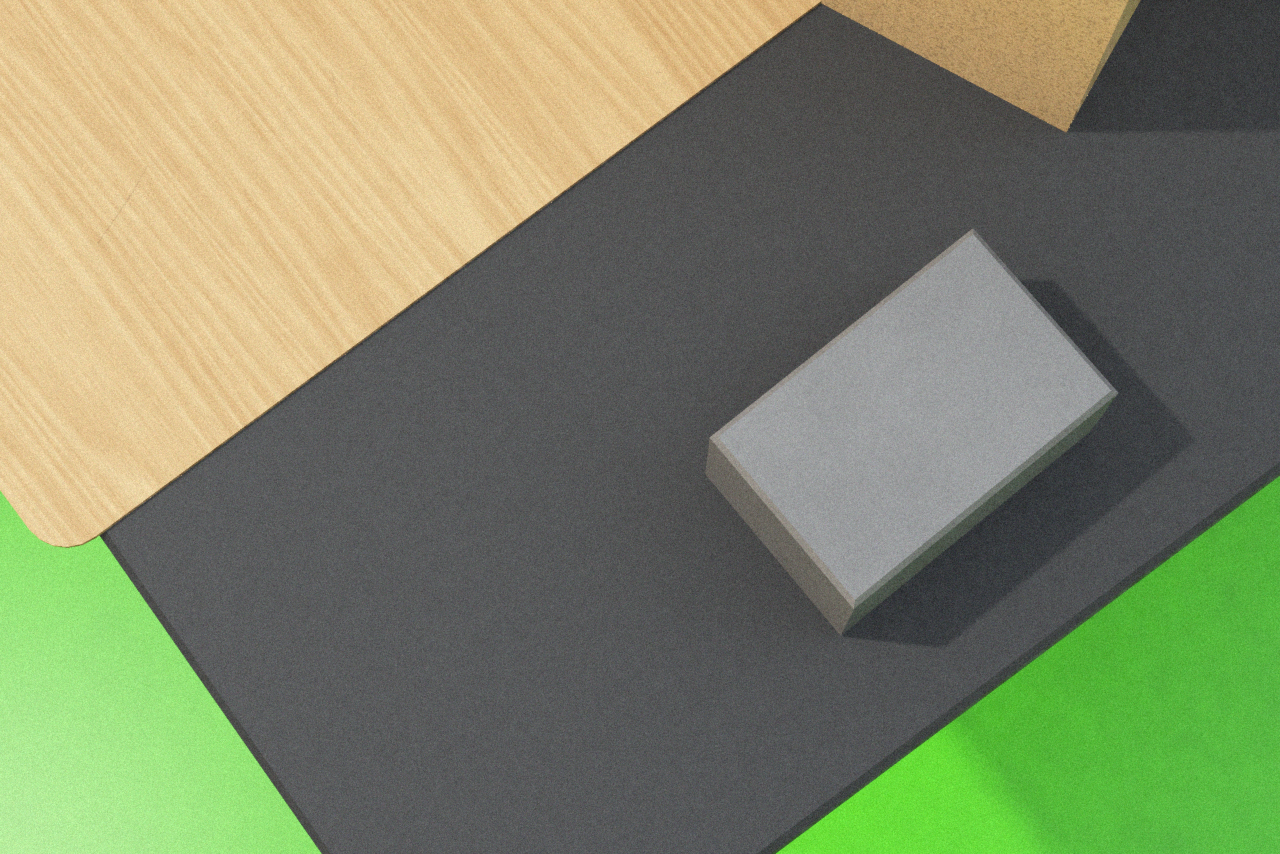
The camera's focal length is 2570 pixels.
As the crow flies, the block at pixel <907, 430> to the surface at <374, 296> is 13.8 centimetres.
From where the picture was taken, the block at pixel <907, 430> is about 57.8 centimetres away.
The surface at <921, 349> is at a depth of 58.2 centimetres.
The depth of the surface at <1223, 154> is 63.7 centimetres.
